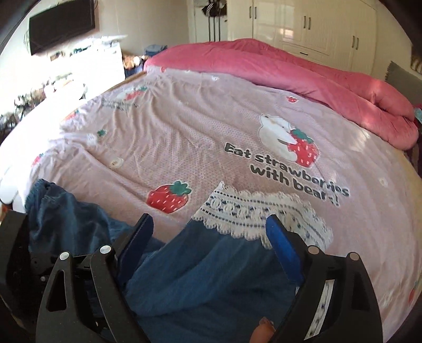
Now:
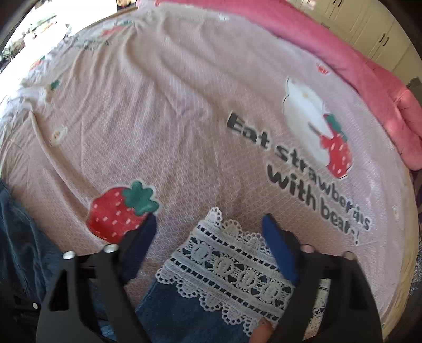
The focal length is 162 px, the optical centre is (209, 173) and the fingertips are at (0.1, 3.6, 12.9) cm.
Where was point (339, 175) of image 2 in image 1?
[308, 165]
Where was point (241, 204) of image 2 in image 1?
[236, 184]
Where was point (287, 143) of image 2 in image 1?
[262, 153]
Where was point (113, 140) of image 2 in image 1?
[160, 163]
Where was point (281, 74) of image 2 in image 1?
[256, 113]
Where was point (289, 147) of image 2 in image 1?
[263, 154]
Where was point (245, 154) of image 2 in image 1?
[236, 161]
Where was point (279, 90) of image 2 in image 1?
[256, 124]
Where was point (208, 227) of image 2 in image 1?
[218, 190]
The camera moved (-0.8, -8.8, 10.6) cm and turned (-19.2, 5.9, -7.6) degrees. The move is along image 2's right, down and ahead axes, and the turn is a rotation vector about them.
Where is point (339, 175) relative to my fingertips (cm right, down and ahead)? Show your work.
In image 1: (308, 165)
Lens distortion: noticeable, but triangulation still works here
Corrected for the turn = (308, 165) rotated by (19.2, -5.9, 7.6) degrees = (295, 122)
Shift in y = 122 − 175 = -53 px
Pixels from centre = 122 − 173 = -51 px
Depth = (focal length × move down − pixels from centre × move ahead) / shift = (162 × (-8.8) − (-51) × 10.6) / (-53) = (-1425.6 − (-540.6)) / (-53) = -885 / (-53) = 16.7 cm
Right of the camera ≈ 17.6 cm
Down from the camera ≈ 0.3 cm
From the fingertips = (right, down, depth) − fingertips = (17.6, 0.3, 16.7) − (0.1, 3.6, 12.9) = (17.5, -3.3, 3.8) cm
Would closing now pinch that exact spot? no
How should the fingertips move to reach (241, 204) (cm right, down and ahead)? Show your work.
In image 1: (236, 184)
Lens distortion: small
Corrected for the turn = (236, 184) rotated by (19.2, -5.9, 7.6) degrees = (222, 131)
Shift in y = 131 − 204 = -73 px
Pixels from centre = 131 − 173 = -42 px
Depth = (focal length × move down − pixels from centre × move ahead) / shift = (162 × (-8.8) − (-42) × 10.6) / (-73) = (-1425.6 − (-445.2)) / (-73) = -980.4 / (-73) = 13.4 cm
Right of the camera ≈ 2.8 cm
Down from the camera ≈ 2.7 cm
From the fingertips = (right, down, depth) − fingertips = (2.8, 2.7, 13.4) − (0.1, 3.6, 12.9) = (2.7, -0.9, 0.5) cm
Would closing now pinch that exact spot? maybe
